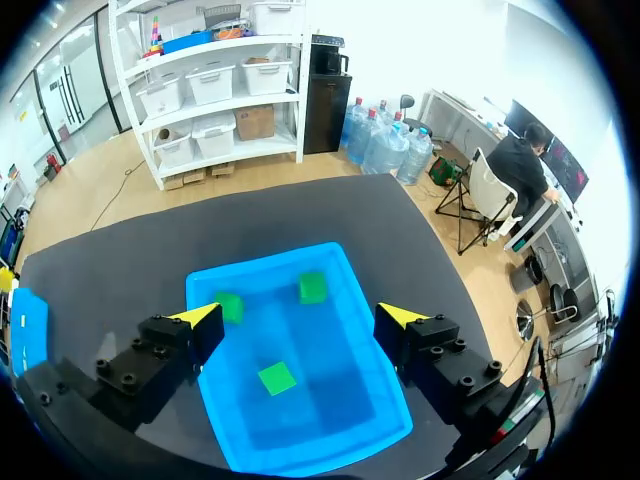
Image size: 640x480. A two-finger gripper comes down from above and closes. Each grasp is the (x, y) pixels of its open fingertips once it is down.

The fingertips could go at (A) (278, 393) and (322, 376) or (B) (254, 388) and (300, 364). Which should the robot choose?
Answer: B

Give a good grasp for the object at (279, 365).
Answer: [[257, 387], [298, 368]]

